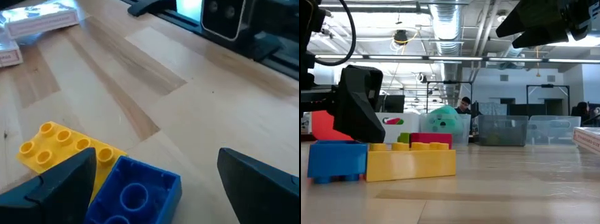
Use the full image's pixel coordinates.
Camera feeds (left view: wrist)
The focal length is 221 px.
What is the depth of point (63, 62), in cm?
21.2
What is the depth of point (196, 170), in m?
0.115
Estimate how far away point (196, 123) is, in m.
0.135
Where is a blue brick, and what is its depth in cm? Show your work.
Pixel: (133, 199)
Opposite edges: (96, 196), (170, 222)
Size in the image = sqrt((170 - 96)^2 + (222 - 196)^2) = 78 px
True size: about 3.4 cm
Distance from the camera = focal length * true size / size in the image = 221 * 3.4 / 78 = 9.6 cm
